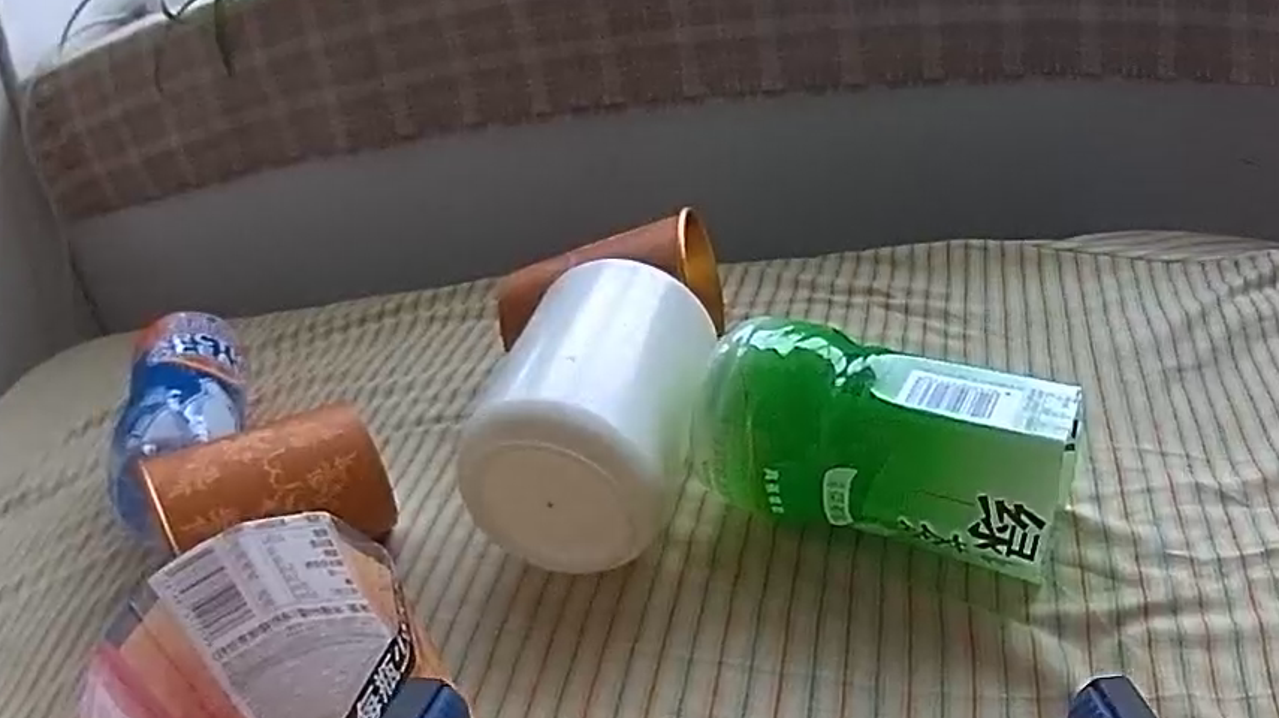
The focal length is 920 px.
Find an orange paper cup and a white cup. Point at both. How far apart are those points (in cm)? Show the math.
Orange paper cup: pixel (308, 464), depth: about 29.0 cm
White cup: pixel (582, 424), depth: about 26.8 cm
Offset across the image: about 10.4 cm
Depth offset = 29.0 - 26.8 = 2.2 cm
Distance = sqrt(offset across the image^2 + depth offset^2) = sqrt(10.4^2 + 2.2^2) = 10.6 cm
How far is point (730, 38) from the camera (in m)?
0.50
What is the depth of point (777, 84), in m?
0.52
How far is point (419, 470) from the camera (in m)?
0.36
